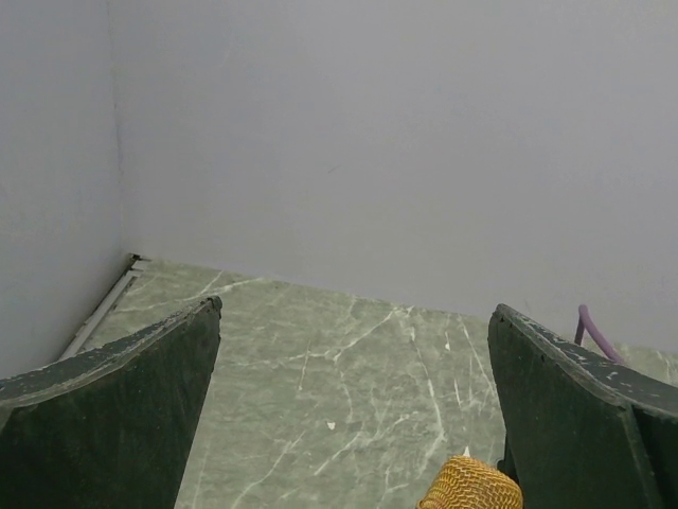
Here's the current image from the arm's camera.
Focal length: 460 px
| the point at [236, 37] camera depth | 60.3 cm |
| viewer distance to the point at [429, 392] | 64.3 cm |
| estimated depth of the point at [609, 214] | 69.0 cm |
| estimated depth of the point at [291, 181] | 70.5 cm |
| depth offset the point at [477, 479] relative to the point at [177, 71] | -42.8 cm |
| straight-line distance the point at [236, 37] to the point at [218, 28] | 2.4 cm |
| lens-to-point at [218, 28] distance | 59.9 cm |
